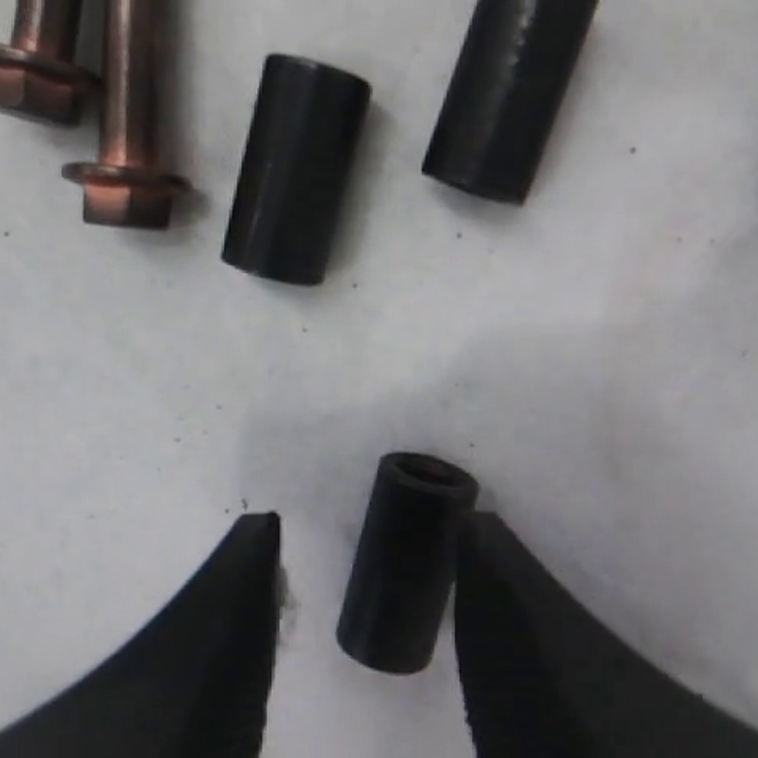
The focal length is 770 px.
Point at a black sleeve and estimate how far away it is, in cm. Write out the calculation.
Location: (405, 561)
Opposite edges: (376, 670), (434, 457)
Apparent size = sqrt((434 - 376)^2 + (670 - 457)^2) = 221 px
Real size: about 3.8 cm
Distance from the camera = focal length * real size / apparent size = 770 * 3.8 / 221 = 13.2 cm
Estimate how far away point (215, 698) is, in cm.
7.5
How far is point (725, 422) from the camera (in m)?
0.142
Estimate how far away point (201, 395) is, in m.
0.148
